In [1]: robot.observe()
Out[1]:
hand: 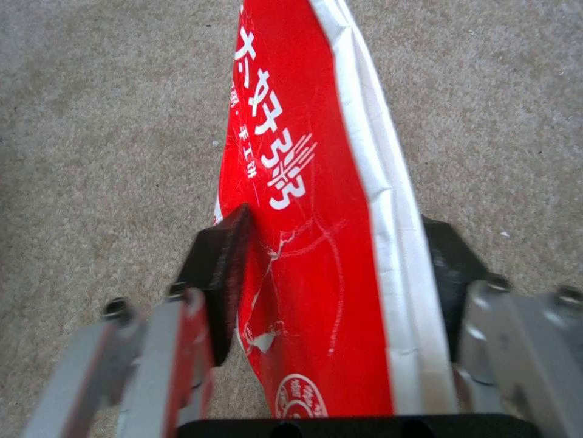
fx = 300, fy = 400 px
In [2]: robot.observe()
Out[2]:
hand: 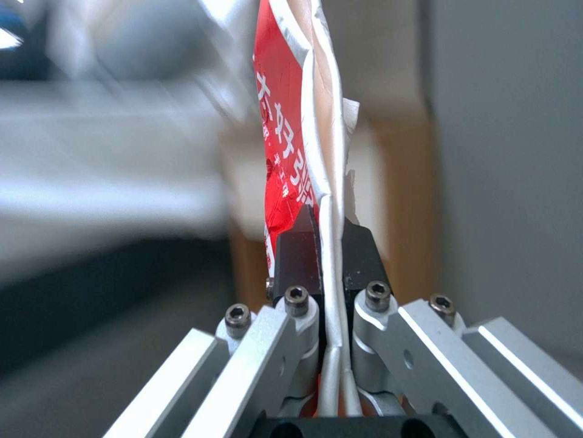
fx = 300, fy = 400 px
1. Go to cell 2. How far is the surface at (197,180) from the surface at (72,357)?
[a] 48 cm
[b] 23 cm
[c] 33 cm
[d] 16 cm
[c]
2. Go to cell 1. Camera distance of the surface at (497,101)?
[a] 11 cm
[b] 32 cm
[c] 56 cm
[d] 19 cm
[d]
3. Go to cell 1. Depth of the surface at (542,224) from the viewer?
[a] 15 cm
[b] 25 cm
[a]
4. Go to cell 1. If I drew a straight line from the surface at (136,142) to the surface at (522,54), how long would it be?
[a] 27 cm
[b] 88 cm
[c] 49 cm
[a]
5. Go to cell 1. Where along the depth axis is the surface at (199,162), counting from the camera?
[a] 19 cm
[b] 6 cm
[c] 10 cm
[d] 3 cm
[a]
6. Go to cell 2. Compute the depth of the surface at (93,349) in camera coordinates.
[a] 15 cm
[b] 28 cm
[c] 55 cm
[c]
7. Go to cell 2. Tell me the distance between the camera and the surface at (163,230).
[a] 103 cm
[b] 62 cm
[b]
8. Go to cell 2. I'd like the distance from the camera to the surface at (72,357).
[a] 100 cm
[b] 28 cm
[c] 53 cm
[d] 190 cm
[c]
